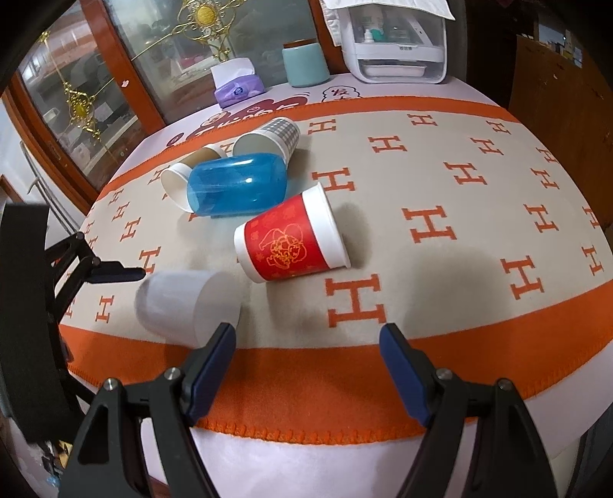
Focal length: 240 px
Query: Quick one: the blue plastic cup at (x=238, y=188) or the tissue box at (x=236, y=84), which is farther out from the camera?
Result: The tissue box.
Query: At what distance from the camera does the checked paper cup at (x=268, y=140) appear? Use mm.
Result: 227 millimetres.
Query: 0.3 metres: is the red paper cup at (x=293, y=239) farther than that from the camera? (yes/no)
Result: No.
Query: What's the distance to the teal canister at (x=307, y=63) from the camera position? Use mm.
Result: 419 millimetres.
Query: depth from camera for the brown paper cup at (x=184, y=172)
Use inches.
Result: 9.3 inches.
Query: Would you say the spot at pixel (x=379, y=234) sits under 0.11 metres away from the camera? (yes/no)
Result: No.
